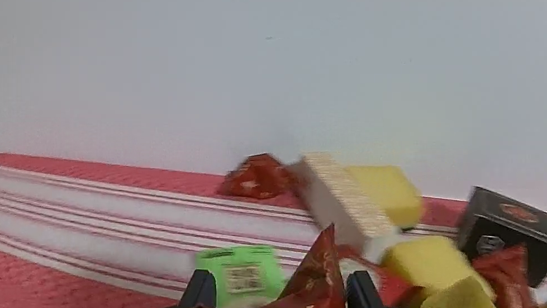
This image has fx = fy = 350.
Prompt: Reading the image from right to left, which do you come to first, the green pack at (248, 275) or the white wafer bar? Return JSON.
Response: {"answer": "the white wafer bar"}

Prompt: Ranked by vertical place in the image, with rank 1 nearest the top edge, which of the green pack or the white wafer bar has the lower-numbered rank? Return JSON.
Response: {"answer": "the white wafer bar"}

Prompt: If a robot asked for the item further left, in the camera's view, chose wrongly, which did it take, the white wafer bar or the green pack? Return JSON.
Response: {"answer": "the white wafer bar"}

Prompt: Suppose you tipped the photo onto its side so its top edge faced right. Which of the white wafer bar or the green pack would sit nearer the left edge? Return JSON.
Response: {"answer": "the green pack"}

